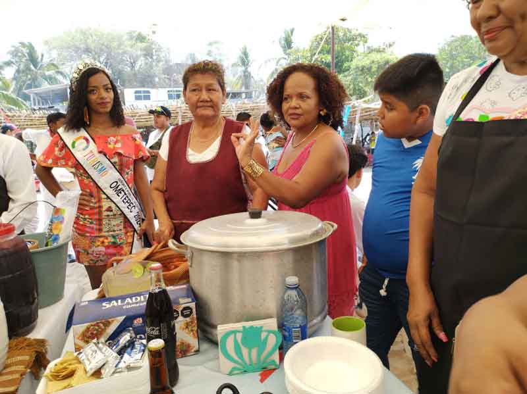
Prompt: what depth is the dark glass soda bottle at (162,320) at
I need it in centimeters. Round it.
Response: Roughly 105 cm

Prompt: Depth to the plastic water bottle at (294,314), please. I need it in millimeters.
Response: Roughly 1097 mm

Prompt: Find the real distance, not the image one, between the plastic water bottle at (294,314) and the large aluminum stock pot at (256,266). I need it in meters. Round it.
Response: Roughly 0.15 m

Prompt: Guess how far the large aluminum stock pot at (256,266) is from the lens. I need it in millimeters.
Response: Roughly 1069 mm

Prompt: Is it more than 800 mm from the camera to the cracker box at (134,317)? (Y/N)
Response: Y

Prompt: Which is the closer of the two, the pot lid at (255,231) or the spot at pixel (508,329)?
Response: The spot at pixel (508,329)

